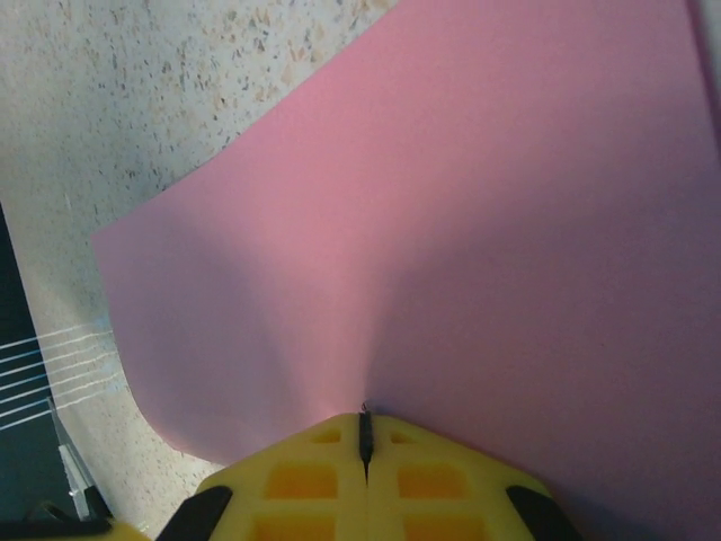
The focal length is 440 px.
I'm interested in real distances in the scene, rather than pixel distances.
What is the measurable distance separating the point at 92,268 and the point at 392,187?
0.233m

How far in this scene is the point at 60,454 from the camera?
60.8 centimetres

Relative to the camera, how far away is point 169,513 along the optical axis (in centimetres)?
24.8

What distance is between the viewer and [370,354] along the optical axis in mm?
89

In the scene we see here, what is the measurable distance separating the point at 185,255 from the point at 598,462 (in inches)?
5.04

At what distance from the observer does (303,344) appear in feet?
0.347

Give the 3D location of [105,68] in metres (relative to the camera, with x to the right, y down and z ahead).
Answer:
(-0.095, -0.077, 0.162)

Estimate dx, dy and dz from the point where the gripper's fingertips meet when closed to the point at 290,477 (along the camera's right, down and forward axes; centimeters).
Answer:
(-1.3, -0.2, -2.3)

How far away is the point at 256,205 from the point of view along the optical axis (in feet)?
0.349

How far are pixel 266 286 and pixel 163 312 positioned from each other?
0.082 m

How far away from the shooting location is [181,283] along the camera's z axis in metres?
0.153

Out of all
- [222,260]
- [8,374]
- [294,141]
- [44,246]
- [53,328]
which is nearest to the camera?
[294,141]

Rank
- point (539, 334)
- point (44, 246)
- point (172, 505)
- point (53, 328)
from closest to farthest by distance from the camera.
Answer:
point (539, 334)
point (172, 505)
point (44, 246)
point (53, 328)

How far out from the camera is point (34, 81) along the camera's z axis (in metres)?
0.247

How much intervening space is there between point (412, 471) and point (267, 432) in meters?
0.074

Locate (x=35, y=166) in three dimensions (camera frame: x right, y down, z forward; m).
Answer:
(-0.224, -0.075, 0.300)

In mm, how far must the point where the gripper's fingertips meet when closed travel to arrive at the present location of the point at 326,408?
16

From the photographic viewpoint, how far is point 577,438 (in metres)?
0.061

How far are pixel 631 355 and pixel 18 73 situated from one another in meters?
0.356

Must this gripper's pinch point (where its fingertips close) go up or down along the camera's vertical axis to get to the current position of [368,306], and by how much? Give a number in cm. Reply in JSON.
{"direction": "up", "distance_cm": 2.9}

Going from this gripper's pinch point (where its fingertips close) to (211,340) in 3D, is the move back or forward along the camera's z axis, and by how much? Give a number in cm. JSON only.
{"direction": "forward", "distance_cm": 5.2}

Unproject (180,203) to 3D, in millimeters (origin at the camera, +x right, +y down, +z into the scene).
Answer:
(-57, -23, 139)

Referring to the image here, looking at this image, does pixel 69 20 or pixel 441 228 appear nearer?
pixel 441 228

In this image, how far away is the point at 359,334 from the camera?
0.296ft

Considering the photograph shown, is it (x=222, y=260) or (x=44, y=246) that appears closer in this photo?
(x=222, y=260)

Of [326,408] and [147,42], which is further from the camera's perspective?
[147,42]

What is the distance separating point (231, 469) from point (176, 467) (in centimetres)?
17.8
